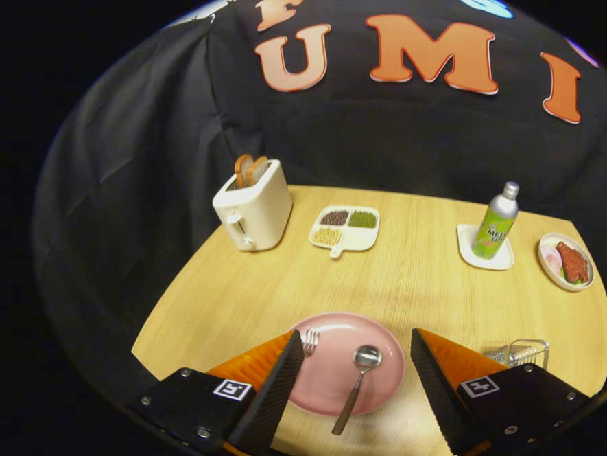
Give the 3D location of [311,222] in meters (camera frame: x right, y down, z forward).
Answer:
(0.022, -0.016, 0.612)

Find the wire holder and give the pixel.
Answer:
(521,352)

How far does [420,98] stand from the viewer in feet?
1.545

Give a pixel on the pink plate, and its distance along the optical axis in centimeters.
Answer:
(344, 371), 27.4 centimeters

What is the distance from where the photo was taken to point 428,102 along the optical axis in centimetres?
46.7

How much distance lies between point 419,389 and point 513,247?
1.455 ft

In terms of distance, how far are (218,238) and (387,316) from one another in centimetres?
51.0

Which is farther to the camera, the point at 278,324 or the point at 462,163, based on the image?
the point at 462,163

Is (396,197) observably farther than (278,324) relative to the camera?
Yes

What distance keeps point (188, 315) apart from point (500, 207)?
2.271 ft

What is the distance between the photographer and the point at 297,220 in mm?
633

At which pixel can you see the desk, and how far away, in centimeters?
(406, 288), 37.7 centimeters

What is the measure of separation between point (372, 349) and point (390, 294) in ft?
0.423

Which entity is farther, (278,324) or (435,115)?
(435,115)

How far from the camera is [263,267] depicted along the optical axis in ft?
1.663

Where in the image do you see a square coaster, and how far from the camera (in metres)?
(499, 262), 0.345 metres

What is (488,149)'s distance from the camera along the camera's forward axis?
1.496 feet

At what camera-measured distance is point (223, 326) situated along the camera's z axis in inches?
15.39

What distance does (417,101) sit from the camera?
484 mm

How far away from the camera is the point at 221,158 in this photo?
36.29 inches

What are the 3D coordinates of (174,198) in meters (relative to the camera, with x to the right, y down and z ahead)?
(-0.578, -0.152, 0.867)
